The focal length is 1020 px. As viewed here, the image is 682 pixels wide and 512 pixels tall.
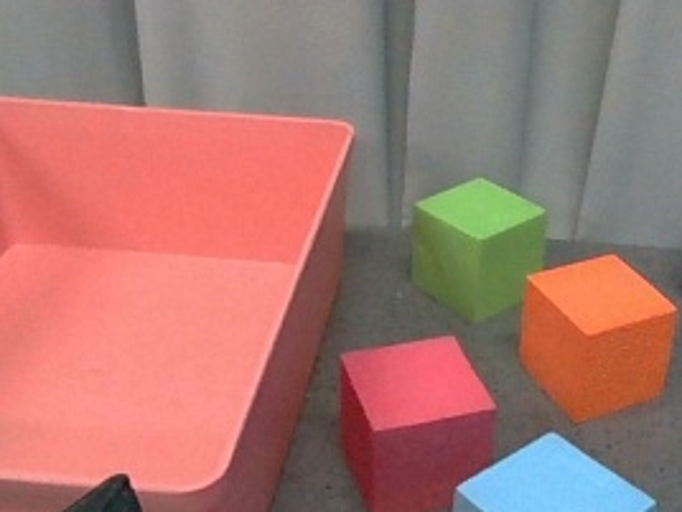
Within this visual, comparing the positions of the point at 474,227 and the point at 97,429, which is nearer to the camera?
the point at 97,429

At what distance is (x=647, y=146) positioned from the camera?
66.4cm

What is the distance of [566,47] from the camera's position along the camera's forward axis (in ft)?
2.185

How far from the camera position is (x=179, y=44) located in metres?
0.706

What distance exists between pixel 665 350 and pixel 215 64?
1.170 ft

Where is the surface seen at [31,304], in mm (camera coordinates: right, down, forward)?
(-187, 31, 647)

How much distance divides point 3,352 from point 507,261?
29.9cm

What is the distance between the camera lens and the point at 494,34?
0.649 meters

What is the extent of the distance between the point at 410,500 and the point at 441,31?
1.023 ft

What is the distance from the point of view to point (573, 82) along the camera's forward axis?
0.676 metres

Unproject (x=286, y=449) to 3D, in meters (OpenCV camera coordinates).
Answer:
(-0.027, 0.097, 0.508)

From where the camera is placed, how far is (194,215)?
2.213 feet

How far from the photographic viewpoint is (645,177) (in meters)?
0.676

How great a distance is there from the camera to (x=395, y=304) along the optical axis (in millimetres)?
655

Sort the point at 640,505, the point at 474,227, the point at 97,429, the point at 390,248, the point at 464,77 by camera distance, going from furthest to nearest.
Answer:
the point at 390,248, the point at 464,77, the point at 474,227, the point at 97,429, the point at 640,505

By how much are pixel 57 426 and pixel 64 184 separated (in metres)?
0.192

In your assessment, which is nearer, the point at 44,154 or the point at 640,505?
the point at 640,505

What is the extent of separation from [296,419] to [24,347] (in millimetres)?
176

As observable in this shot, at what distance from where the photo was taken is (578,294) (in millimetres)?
542

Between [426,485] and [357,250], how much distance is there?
26.4cm

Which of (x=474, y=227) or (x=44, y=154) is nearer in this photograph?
(x=474, y=227)

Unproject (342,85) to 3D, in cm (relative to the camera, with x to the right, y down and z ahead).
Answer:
(0.2, -11.3, 69.3)

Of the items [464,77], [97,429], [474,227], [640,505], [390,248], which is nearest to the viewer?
[640,505]
